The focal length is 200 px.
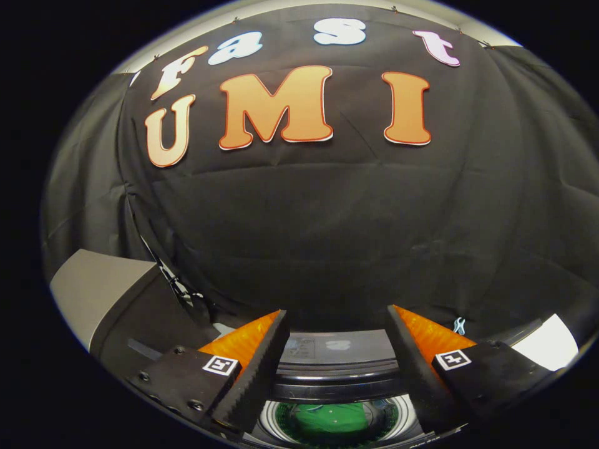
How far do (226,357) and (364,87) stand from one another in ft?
2.410

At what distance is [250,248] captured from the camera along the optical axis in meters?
0.798

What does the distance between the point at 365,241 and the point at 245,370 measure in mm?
674

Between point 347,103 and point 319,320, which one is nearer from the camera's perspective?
point 347,103

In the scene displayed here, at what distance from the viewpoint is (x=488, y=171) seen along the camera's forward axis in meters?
0.483

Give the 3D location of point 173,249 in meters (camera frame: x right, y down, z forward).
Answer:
(-0.705, 0.145, 0.966)

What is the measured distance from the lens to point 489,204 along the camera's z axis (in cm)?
52.6

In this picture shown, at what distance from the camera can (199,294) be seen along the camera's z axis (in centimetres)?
111.6

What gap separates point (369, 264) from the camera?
2.397ft

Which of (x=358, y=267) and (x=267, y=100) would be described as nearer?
(x=267, y=100)

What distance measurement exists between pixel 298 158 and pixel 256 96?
30.4 cm

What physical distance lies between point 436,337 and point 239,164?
713 millimetres

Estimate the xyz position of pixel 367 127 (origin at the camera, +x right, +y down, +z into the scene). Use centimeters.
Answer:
(19.3, -34.4, 53.5)

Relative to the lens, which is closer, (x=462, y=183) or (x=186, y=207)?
(x=462, y=183)

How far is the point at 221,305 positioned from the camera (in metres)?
1.098

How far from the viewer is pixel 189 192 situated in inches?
29.35

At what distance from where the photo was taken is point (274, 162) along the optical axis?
63.2cm

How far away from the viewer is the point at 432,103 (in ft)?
1.474

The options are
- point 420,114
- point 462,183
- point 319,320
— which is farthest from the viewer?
point 319,320

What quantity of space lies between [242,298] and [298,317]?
1.011 ft

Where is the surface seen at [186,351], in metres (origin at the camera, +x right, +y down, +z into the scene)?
(-0.062, 0.071, 0.072)

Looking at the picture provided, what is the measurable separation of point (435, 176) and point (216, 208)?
2.620ft

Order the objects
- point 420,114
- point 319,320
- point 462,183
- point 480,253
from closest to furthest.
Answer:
point 420,114 < point 462,183 < point 480,253 < point 319,320
